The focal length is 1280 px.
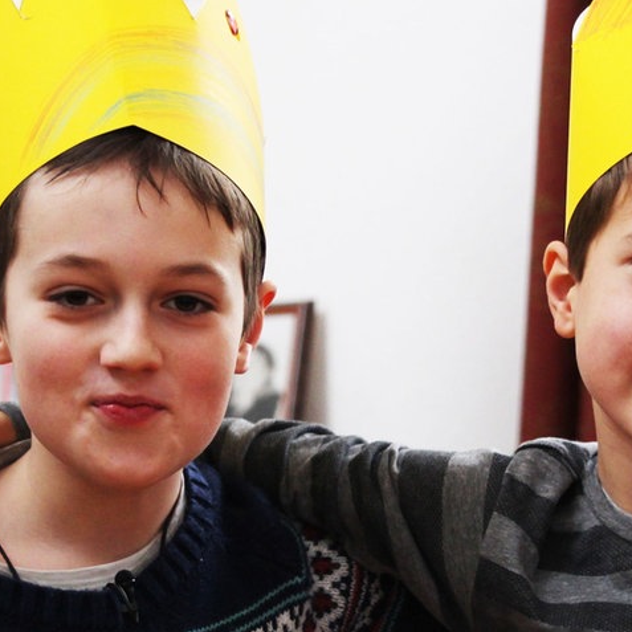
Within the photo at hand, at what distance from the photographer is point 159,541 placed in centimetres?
108

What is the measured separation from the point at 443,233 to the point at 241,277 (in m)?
1.39

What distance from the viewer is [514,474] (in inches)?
42.1

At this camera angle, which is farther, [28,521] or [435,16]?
[435,16]

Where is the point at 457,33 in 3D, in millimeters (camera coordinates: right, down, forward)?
(268, -533, 2434)

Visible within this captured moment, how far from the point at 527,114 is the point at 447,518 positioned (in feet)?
4.74

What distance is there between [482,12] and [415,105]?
212 mm

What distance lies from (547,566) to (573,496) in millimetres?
76

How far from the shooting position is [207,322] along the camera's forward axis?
101cm

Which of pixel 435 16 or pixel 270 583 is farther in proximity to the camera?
pixel 435 16

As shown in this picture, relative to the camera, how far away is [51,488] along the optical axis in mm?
1059

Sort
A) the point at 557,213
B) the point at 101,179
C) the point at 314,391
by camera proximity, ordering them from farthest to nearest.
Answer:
the point at 314,391
the point at 557,213
the point at 101,179

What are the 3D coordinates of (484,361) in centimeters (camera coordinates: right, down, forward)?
(32, 8, 240)

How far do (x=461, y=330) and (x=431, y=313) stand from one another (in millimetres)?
69

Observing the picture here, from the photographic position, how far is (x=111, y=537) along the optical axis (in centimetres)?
106

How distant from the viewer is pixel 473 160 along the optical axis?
94.9 inches

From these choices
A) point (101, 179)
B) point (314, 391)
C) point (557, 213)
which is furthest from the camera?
point (314, 391)

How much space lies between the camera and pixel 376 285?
2.49 m

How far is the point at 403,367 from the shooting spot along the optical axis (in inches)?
97.1

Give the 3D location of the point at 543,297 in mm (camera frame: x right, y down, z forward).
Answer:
(377, -31, 2113)

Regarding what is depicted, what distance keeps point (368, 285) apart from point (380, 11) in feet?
1.74

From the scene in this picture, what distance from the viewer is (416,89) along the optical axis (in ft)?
8.10
